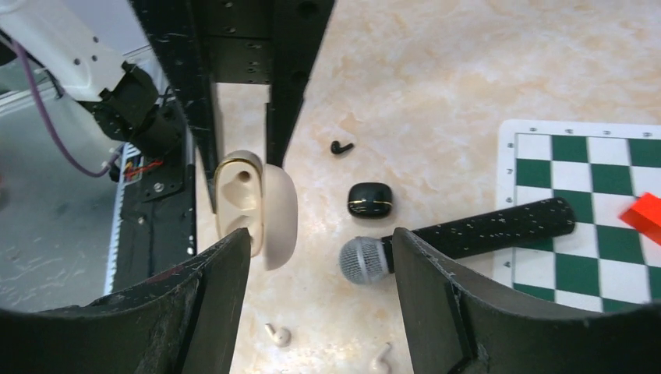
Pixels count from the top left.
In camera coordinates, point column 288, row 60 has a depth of 140 mm.
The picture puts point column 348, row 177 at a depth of 441 mm.
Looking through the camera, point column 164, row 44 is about 128 mm away.
